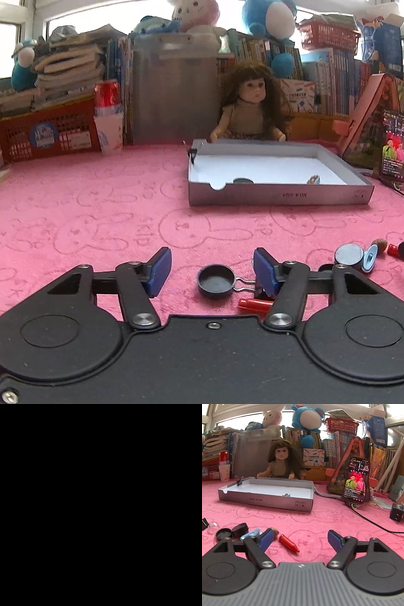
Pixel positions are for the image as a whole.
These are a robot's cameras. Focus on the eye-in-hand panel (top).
Depth-wise, of the point at (372, 109) and the grey tray at (280, 193), the nearer is the grey tray at (280, 193).
Depth comparison of the point at (197, 187) and the point at (161, 52): the farther is the point at (161, 52).
The camera sees the black cap at (216, 281) at a depth of 7.7 inches.
distance from the point at (372, 109) to the pink cloth at (90, 198) is roughly 24.3 inches
The pink cloth at (90, 198) is at a depth of 13.4 inches.
